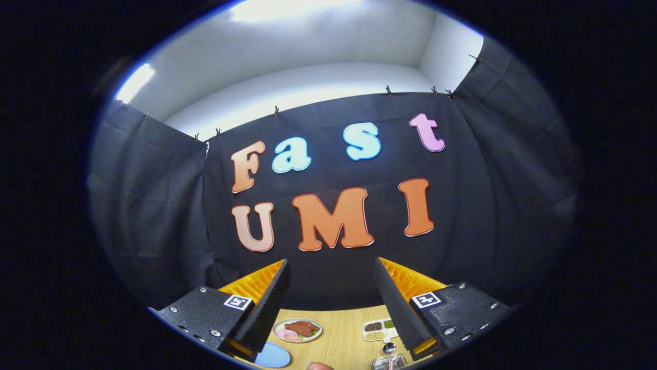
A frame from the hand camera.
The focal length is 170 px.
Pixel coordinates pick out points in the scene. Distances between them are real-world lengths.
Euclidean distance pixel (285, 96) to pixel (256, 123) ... 0.718 m
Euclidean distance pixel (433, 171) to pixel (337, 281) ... 0.770 m
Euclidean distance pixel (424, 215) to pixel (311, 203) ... 0.539 m
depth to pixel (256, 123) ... 1.027 m
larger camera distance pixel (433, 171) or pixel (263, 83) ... pixel (263, 83)
